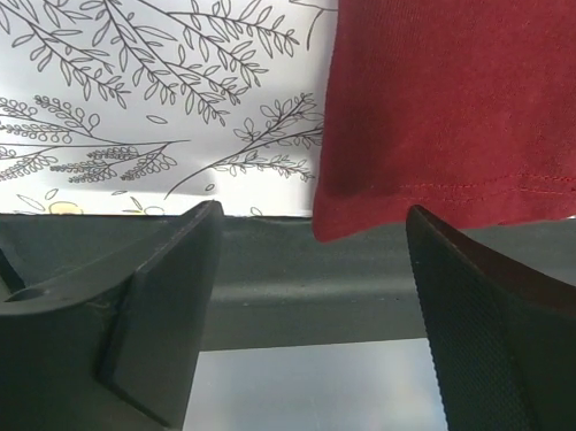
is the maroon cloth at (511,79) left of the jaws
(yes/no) no
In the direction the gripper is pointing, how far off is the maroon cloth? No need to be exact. 2 centimetres
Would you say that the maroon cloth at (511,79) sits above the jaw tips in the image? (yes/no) yes
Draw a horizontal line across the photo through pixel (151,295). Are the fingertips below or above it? above
